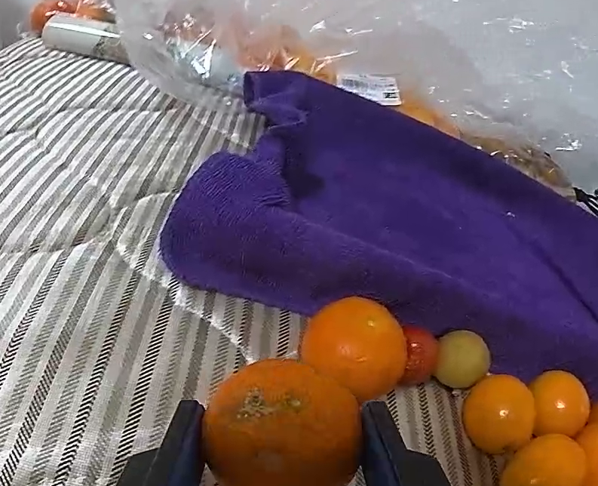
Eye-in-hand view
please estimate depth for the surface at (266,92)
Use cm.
Approximately 31 cm
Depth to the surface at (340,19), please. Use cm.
Approximately 40 cm
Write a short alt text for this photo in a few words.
Gripper holding an orange near a purple towel
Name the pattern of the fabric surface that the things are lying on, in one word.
Striped
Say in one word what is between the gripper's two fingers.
Orange
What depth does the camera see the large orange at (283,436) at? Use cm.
Approximately 9 cm
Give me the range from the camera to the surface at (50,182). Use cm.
Approximately 20 cm
